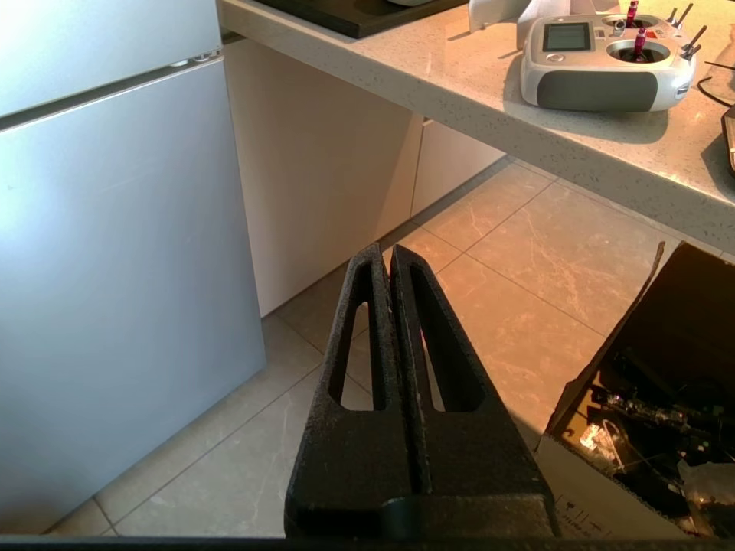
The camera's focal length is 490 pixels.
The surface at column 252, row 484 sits 1030 mm from the camera.
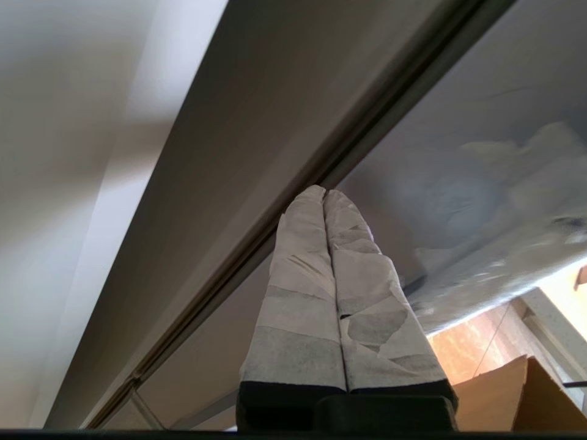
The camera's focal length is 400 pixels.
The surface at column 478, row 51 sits 115 mm from the camera.
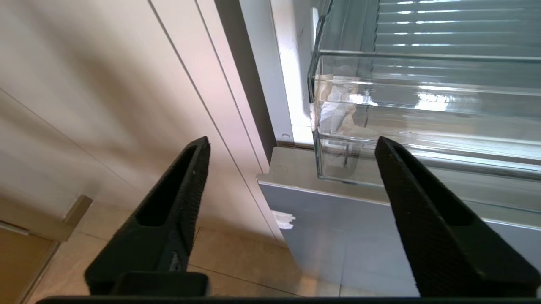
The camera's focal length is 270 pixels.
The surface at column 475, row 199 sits 303 mm from the camera.
